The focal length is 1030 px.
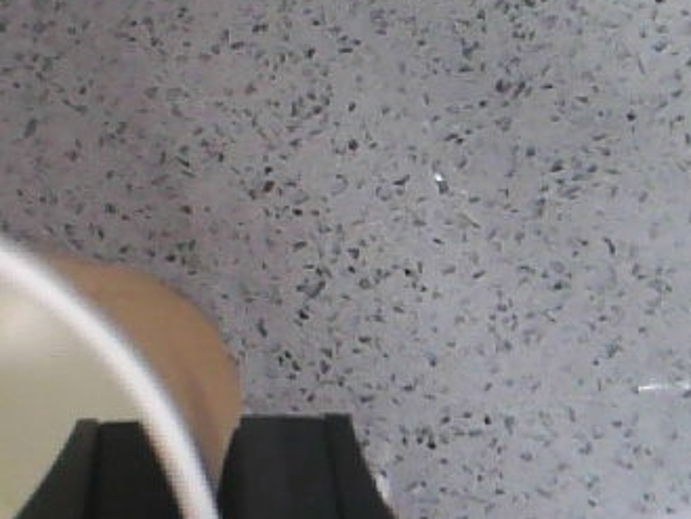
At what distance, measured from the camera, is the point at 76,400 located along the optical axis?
0.600 feet

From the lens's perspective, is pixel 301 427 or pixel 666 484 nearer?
pixel 301 427

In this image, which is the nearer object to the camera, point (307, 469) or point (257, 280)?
point (307, 469)

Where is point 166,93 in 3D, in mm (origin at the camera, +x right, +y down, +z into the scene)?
(-41, -38, 236)

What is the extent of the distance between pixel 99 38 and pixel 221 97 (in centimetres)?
3.3

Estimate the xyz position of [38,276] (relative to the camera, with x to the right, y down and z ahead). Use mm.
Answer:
(-30, 2, 99)

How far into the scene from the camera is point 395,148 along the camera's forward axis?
0.754 feet

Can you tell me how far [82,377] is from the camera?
18.2 centimetres

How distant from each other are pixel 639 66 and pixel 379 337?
0.256 feet

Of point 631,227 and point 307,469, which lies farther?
point 631,227

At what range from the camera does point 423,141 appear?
0.229 metres

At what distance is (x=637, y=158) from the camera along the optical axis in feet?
0.734

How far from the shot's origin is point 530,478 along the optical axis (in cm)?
23.0

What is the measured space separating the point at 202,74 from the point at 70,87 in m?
0.033

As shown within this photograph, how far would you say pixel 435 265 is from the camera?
23.0 cm

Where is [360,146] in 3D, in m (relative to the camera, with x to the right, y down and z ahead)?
(0.003, -0.025, 0.231)

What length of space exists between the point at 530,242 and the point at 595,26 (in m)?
0.047

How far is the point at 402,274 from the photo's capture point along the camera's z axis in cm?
23.1

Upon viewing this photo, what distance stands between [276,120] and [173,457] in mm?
151

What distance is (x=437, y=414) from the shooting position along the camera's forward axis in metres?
0.232

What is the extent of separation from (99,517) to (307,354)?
14.6cm
